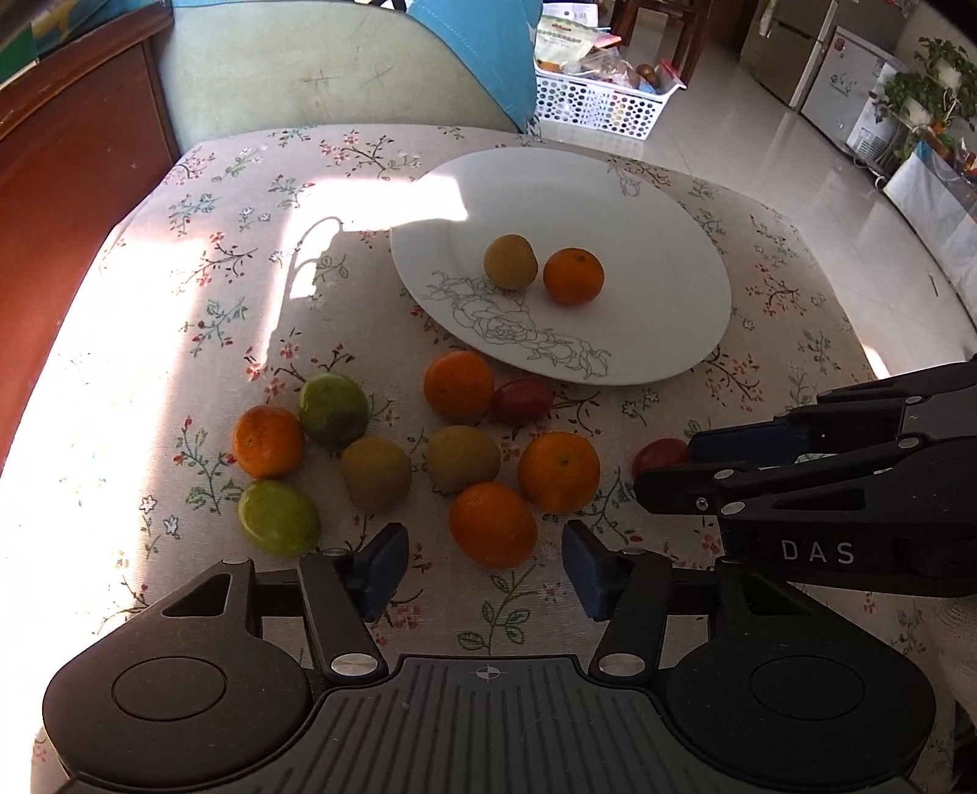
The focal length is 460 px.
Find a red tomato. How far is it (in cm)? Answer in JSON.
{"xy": [521, 400], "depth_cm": 19.3}
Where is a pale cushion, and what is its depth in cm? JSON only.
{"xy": [305, 66], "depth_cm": 25.6}
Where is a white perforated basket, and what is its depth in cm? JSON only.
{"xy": [599, 101], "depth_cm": 96.2}
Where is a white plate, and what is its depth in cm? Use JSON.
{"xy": [642, 202], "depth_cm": 28.1}
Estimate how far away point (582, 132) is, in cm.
105.5
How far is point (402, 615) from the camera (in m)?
0.16
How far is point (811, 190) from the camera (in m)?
1.19
